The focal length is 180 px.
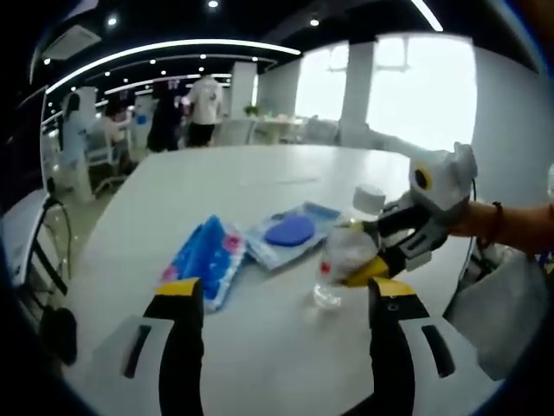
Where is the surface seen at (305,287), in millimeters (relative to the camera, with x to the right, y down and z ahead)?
(34, 127, 257)

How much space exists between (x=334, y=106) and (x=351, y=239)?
363.2 centimetres

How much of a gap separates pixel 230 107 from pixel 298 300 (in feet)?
18.81

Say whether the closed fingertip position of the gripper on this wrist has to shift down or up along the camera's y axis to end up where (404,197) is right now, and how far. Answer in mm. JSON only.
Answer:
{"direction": "up", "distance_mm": 59}

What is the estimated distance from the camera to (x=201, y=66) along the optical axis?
13.408 feet

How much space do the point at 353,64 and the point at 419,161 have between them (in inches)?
136.25

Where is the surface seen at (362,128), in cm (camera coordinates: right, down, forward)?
(76.6, -72.7, 157.1)

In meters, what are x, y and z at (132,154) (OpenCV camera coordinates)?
(-2.802, -0.900, 2.456)

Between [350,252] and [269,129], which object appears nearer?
[350,252]

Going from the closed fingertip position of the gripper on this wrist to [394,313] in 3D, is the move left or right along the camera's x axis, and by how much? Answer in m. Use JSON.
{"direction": "right", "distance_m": 0.057}

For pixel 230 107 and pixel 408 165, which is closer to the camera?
pixel 408 165

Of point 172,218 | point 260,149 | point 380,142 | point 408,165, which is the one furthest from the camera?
point 380,142

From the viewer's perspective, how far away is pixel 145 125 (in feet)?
11.62

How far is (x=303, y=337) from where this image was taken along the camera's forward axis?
0.18 metres

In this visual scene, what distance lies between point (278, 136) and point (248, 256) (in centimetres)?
343.5

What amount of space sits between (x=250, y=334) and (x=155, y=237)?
0.27 meters

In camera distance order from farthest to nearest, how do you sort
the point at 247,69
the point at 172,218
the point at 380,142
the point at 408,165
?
the point at 247,69 > the point at 380,142 > the point at 408,165 > the point at 172,218

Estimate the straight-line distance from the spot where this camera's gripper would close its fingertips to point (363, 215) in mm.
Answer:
95

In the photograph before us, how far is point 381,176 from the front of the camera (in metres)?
0.83

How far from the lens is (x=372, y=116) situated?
2.42m

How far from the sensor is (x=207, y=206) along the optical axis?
429 mm

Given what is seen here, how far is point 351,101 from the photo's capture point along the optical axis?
8.813 ft

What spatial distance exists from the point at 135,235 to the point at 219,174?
0.38m

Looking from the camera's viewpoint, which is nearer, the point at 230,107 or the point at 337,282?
the point at 337,282

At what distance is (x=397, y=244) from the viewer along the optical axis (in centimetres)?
16.4

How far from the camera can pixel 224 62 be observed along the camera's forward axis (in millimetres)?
4165

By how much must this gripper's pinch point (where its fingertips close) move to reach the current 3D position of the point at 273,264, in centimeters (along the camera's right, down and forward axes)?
(-1.4, 4.5, 14.9)
